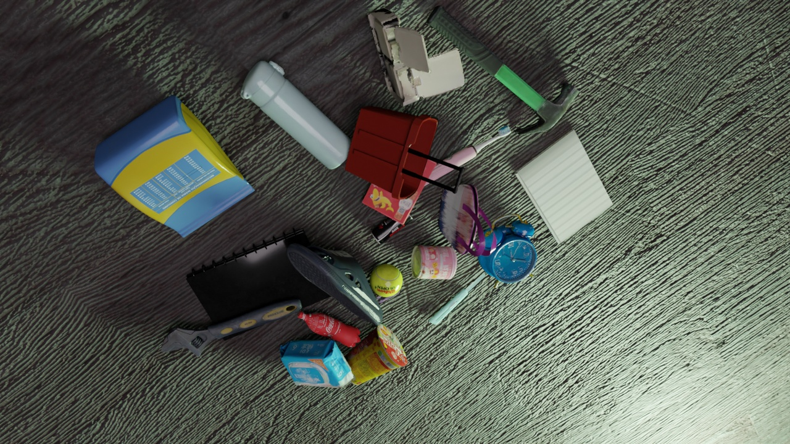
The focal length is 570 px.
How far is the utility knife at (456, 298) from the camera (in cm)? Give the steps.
Opposite edges: (431, 324), (483, 273)
Actual size across the line of sight ≈ 15.6 cm
Size in the image = √((483 − 431)² + (324 − 273)²) = 73 px
Depth = focal length × actual size / size in the image = 570 × 15.6 / 73 = 121.8 cm
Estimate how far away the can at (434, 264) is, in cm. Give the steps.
Opposite edges: (411, 262), (457, 262)
Actual size across the line of sight ≈ 9.1 cm
Size in the image = 457 − 411 = 46 px
Depth = focal length × actual size / size in the image = 570 × 9.1 / 46 = 112.8 cm
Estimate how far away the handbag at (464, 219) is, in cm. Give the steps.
Opposite edges: (457, 186), (488, 255)
Actual size across the line of sight ≈ 14.0 cm
Size in the image = √((488 − 457)² + (255 − 186)²) = 76 px
Depth = focal length × actual size / size in the image = 570 × 14.0 / 76 = 105.0 cm
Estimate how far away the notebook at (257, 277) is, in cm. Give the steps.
Opposite edges: (190, 286), (310, 243)
Actual size across the line of sight ≈ 24.6 cm
Size in the image = √((310 − 190)² + (286 − 243)²) = 127 px
Depth = focal length × actual size / size in the image = 570 × 24.6 / 127 = 110.4 cm
